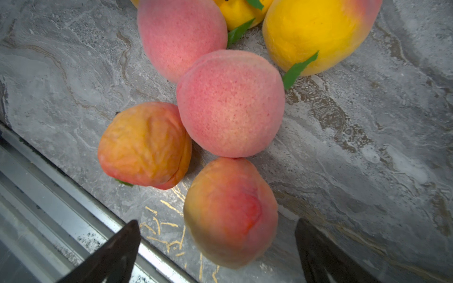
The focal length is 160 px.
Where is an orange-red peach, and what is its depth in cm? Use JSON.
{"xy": [230, 213], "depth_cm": 8.8}
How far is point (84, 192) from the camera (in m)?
0.179
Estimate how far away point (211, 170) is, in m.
0.110
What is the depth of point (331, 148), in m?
0.154
